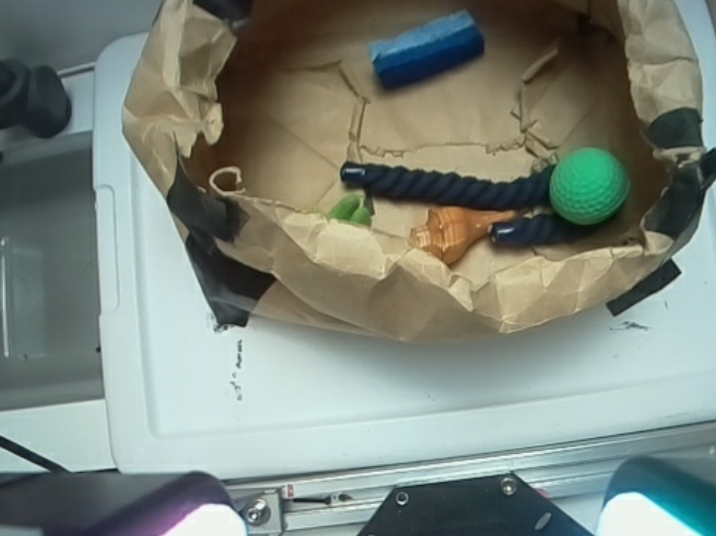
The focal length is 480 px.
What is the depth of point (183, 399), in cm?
29.3
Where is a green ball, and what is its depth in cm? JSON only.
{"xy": [589, 186], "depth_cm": 24.3}
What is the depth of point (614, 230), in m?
0.265
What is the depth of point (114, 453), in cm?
29.3
